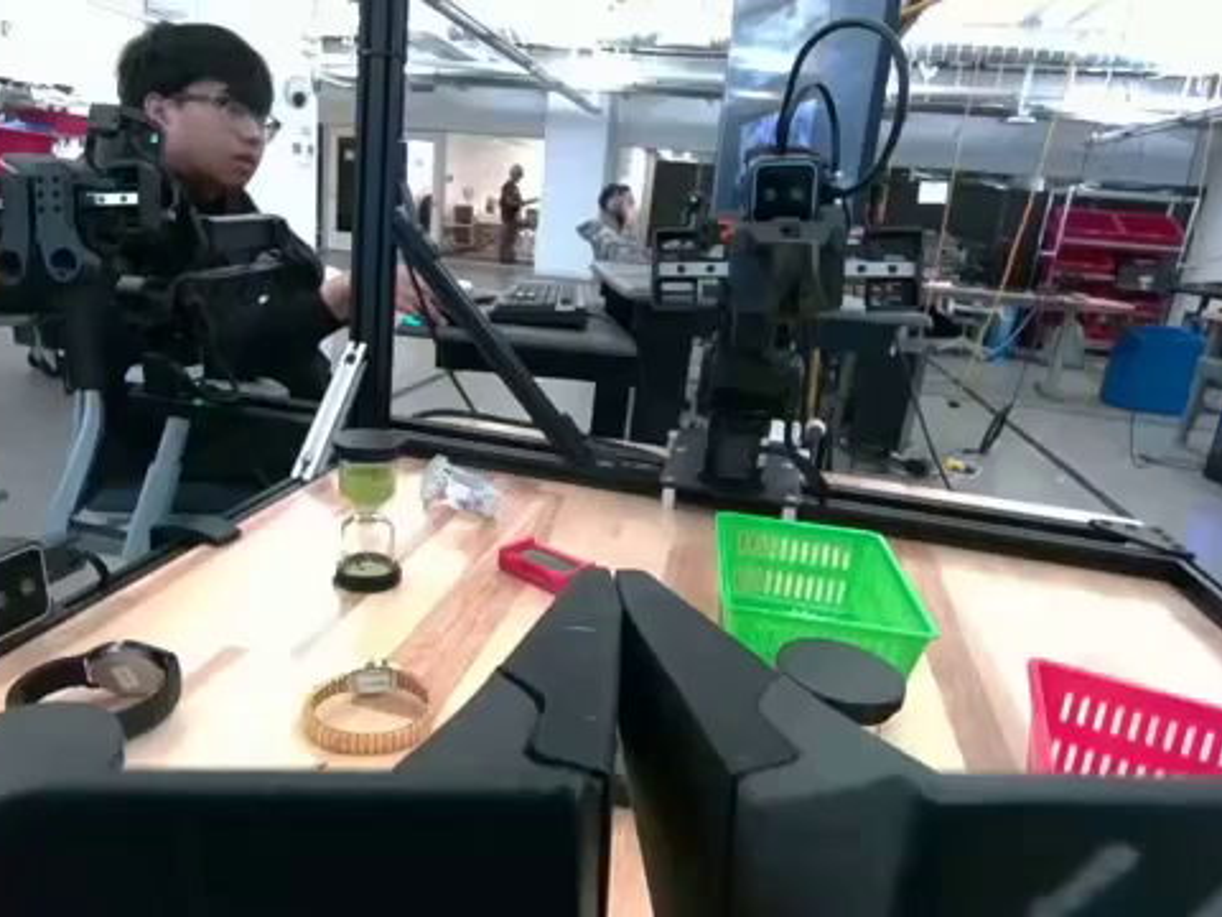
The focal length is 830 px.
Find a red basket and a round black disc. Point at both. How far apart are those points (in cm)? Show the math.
Red basket: at (1113, 729), depth ~ 40.0 cm
Round black disc: at (836, 671), depth ~ 30.5 cm
Offset in the image plane ~ 18.0 cm
Depth offset = 40.0 - 30.5 = 9.5 cm
Total distance = sqrt(offset in the image plane**2 + depth offset**2) = sqrt(18.0**2 + 9.5**2) = 20.4 cm
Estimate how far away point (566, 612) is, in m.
0.091
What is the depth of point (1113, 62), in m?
3.826
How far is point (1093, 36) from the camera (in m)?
3.807
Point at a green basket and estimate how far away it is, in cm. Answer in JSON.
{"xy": [815, 582], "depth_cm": 57.4}
